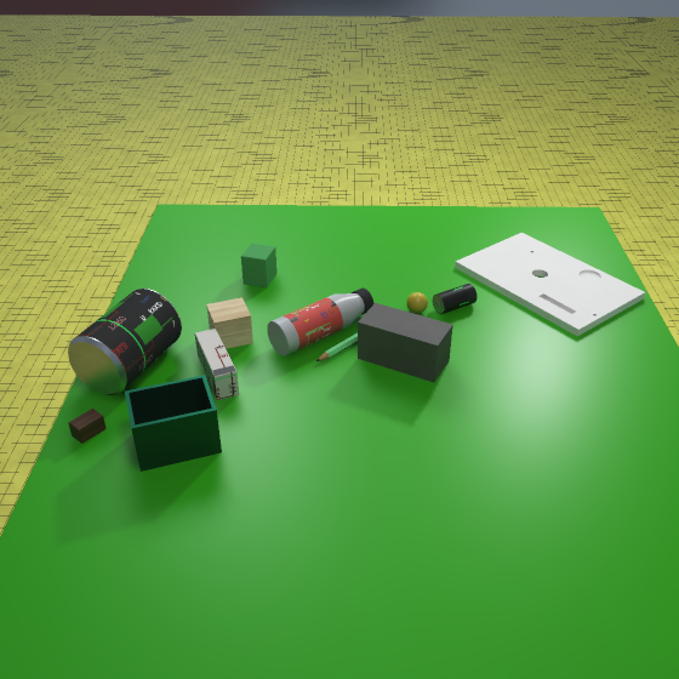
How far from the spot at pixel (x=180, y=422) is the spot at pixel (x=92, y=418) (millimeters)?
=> 110
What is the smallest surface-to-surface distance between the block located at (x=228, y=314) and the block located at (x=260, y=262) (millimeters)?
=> 86
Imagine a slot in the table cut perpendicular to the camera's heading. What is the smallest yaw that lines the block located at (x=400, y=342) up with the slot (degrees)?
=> 28
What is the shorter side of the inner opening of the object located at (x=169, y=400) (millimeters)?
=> 49
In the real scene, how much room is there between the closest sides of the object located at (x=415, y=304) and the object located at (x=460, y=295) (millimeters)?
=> 8
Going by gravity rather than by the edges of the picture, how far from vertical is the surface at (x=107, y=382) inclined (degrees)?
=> 0
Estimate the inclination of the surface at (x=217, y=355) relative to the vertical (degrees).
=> 90
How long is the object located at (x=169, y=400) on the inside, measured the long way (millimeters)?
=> 72
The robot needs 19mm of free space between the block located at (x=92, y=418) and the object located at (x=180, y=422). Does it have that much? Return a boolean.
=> True
